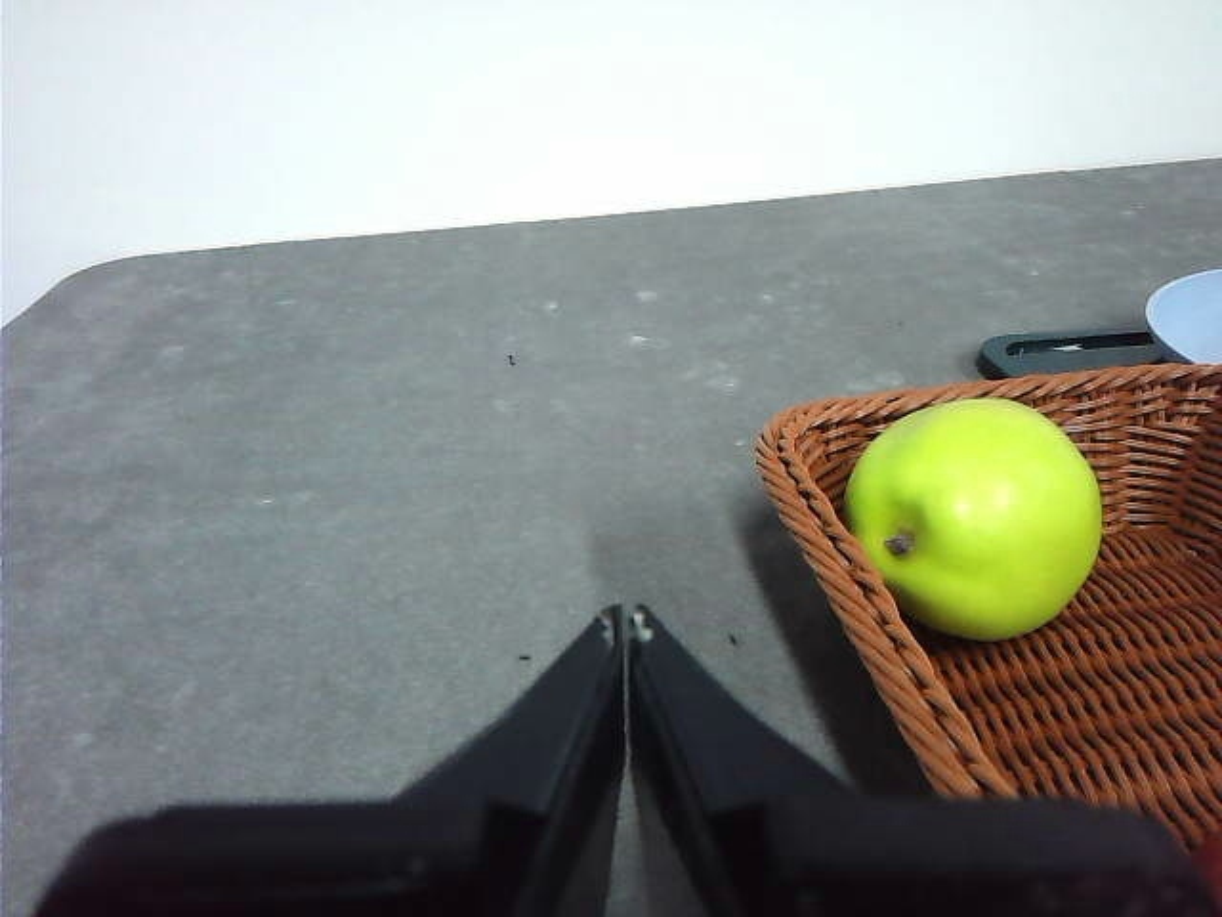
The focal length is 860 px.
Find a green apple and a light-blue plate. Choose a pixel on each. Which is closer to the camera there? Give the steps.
Green apple: pixel (974, 507), depth ≈ 24.2 cm
Light-blue plate: pixel (1186, 306), depth ≈ 47.2 cm
Compare the depths: 24.2 < 47.2
Closer: green apple
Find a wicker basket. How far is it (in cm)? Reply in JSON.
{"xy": [1096, 707], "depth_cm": 25.4}
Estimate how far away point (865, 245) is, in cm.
65.3
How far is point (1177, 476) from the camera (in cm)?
32.6
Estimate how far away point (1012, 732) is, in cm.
24.8
